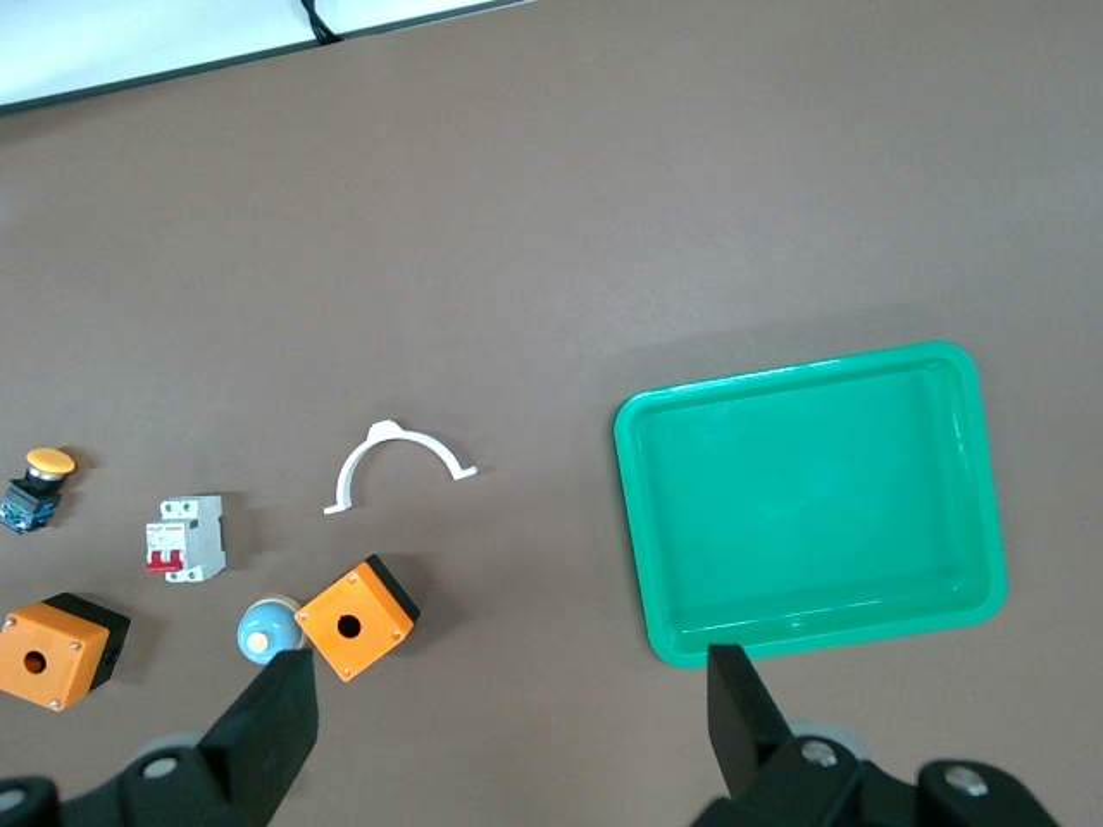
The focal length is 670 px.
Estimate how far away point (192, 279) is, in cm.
64.7
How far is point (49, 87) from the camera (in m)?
0.634
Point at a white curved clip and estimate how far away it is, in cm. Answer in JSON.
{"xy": [385, 431], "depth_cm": 63.3}
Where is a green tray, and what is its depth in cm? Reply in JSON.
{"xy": [810, 503], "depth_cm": 63.5}
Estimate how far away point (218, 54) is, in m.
0.630
